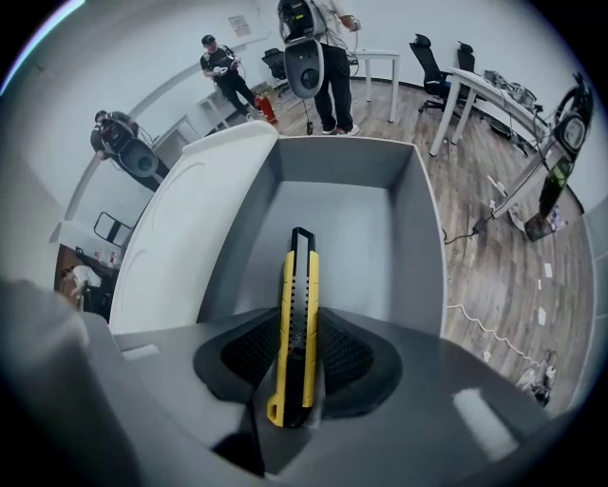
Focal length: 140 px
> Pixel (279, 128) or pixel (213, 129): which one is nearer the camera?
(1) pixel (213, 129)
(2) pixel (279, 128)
2
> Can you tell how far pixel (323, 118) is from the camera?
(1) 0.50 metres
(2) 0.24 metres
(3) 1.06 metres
3
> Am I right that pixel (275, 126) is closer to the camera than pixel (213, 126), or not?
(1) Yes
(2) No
1
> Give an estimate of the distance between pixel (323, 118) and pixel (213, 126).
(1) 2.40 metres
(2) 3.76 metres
1
